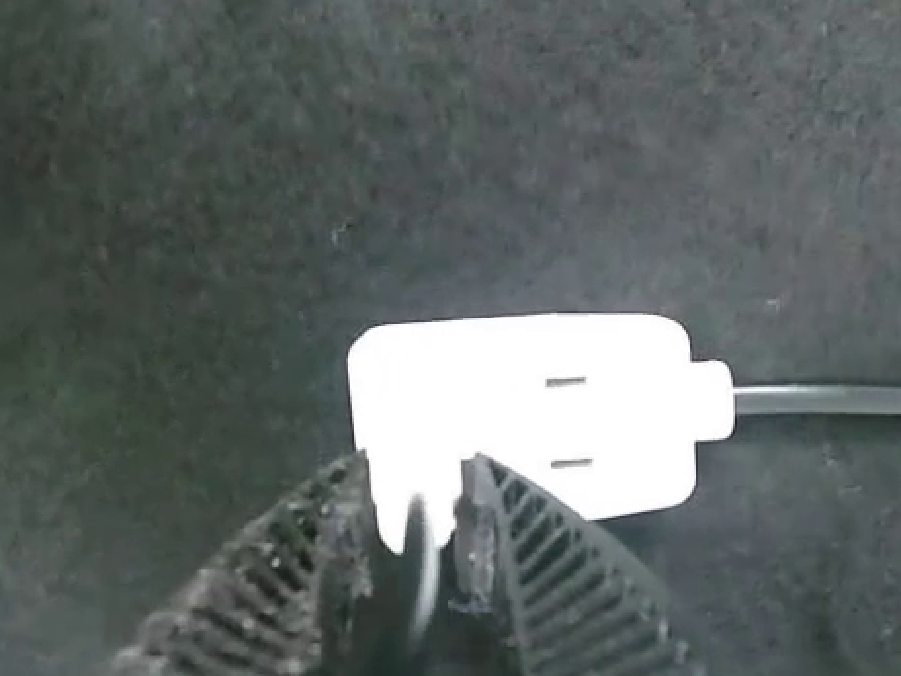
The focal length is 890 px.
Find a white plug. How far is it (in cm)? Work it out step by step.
Pixel: (597, 405)
Opposite edges: (357, 444), (731, 383)
Apparent size = √((731 − 357)² + (444 − 383)²) = 379 px
Actual size ≈ 5.8 cm
Depth = focal length × actual size ÷ apparent size = 890 × 5.8 ÷ 379 = 13.6 cm
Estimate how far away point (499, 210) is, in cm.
13.5
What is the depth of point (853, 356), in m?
0.138
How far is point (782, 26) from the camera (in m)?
0.132
